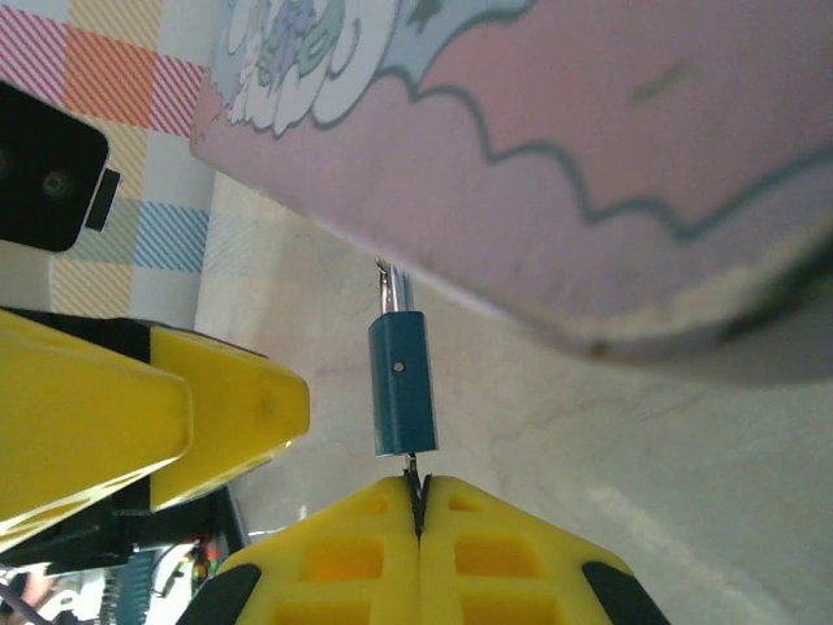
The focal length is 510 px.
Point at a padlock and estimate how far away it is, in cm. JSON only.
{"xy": [402, 382], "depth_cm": 9.6}
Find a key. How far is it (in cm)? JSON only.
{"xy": [417, 479], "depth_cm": 8.7}
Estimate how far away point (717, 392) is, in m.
0.10
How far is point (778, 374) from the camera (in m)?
0.09
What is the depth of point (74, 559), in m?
0.39
